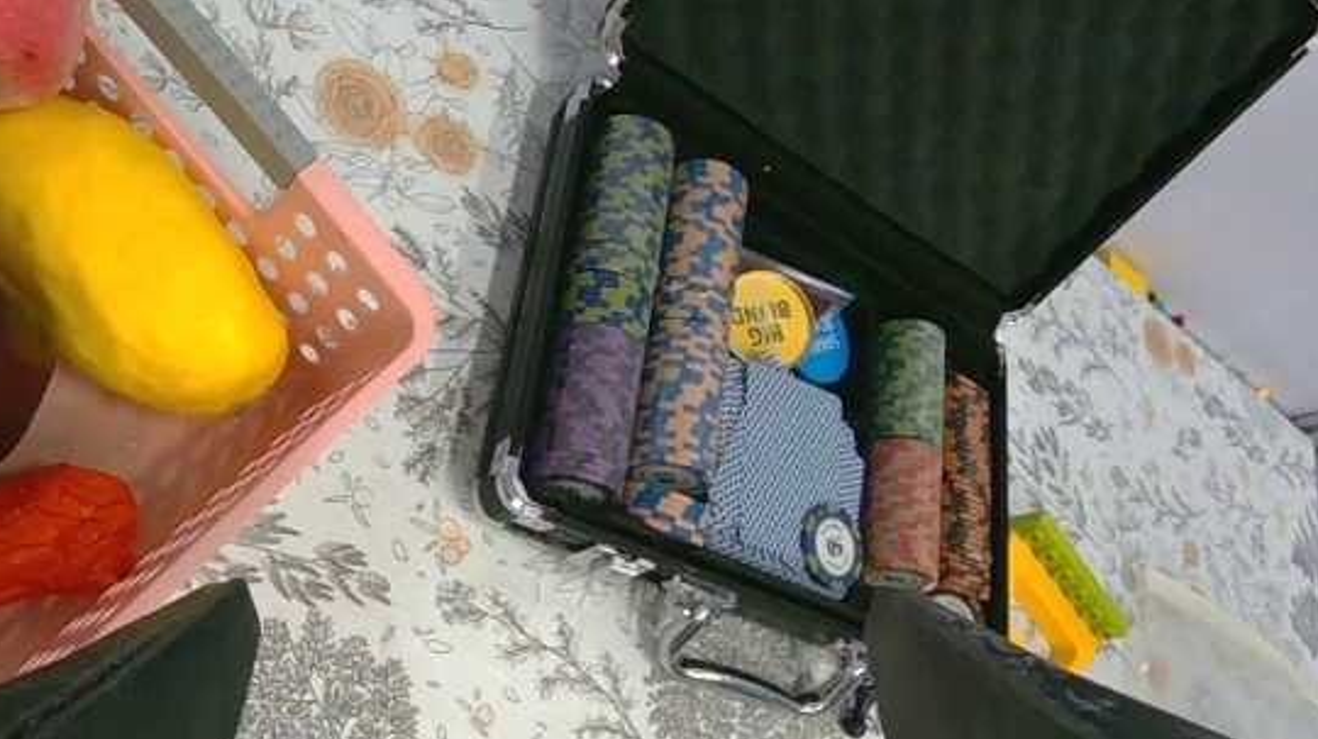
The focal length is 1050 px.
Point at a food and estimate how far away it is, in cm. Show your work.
Position in the image: (108, 247)
Opposite edges: (6, 111), (238, 410)
Size in pixels = √((238 - 6)² + (410 - 111)²) = 378 px
Real size ≈ 10.8 cm
Distance = focal length · real size / size in pixels = 1050 · 10.8 / 378 = 30.0 cm
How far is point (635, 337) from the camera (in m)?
0.425
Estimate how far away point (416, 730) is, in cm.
38.1
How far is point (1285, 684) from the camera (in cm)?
77.7
